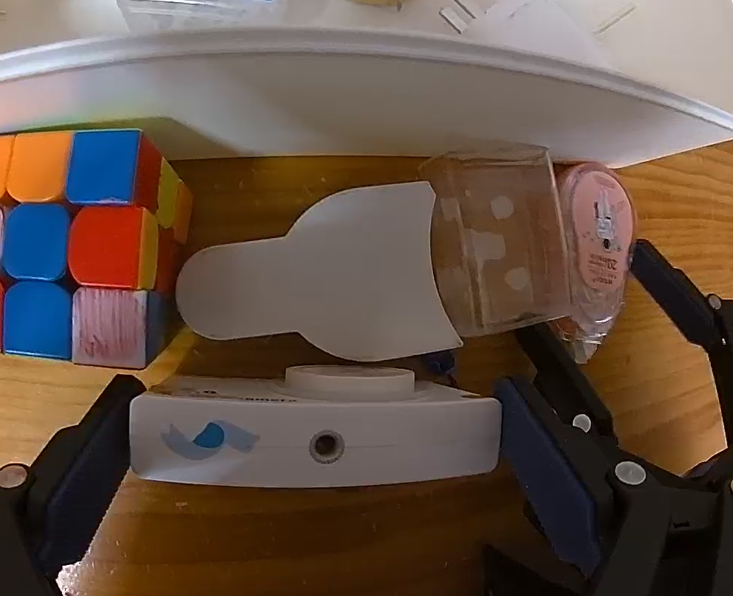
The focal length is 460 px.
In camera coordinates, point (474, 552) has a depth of 168 millimeters.
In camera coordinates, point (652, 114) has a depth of 104 millimeters.
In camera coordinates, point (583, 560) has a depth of 65 millimeters.
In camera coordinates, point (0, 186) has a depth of 78 millimeters.
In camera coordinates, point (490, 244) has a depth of 154 millimeters.
